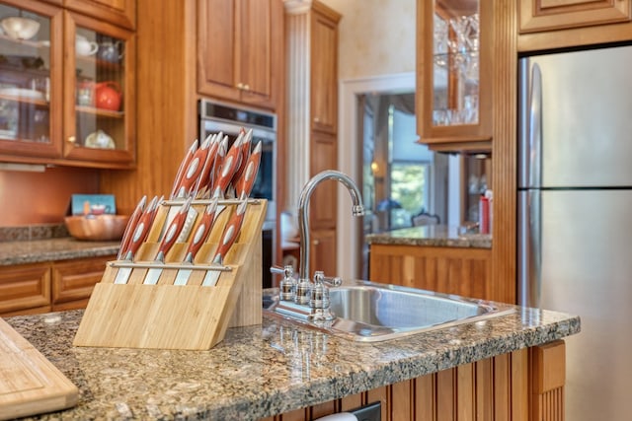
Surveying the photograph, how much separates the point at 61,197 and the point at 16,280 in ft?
3.11

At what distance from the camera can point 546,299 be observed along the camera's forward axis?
217 cm

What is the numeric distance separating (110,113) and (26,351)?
236 cm

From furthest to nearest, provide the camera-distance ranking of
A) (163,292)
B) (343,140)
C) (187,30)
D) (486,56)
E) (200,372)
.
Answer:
(343,140) > (187,30) > (486,56) > (163,292) > (200,372)

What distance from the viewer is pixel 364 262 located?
477 cm

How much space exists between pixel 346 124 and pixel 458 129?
2.24 meters

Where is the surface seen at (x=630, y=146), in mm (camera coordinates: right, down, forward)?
(1154, -235, 2045)

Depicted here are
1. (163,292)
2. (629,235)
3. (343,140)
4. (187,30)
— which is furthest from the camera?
(343,140)

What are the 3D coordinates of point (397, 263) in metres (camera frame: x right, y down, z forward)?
(0.38, 0.25, 2.59)

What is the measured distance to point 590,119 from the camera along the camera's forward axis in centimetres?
210

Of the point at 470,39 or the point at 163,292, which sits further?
the point at 470,39

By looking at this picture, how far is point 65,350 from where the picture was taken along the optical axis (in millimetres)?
902

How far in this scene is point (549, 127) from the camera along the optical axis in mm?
2174

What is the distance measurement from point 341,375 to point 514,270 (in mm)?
1653

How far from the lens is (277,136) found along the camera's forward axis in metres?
3.53

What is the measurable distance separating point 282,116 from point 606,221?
2.09 m

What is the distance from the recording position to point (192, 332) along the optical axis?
91 centimetres

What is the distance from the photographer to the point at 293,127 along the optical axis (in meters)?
4.41

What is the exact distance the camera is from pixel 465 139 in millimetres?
2500

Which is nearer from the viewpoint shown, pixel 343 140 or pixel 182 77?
pixel 182 77

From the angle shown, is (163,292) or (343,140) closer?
(163,292)

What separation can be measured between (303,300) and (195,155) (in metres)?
0.40

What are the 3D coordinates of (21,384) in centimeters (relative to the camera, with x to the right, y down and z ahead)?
(-35, 21, 66)
